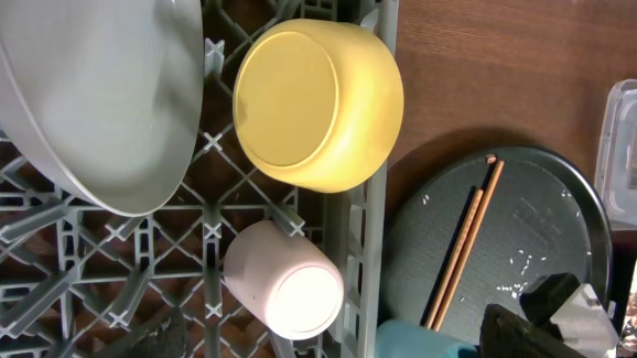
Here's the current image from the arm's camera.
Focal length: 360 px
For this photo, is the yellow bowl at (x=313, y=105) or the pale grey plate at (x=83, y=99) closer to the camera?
pale grey plate
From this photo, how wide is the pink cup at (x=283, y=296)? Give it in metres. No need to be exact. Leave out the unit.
0.06
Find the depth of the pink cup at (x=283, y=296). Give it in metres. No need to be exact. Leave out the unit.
0.22
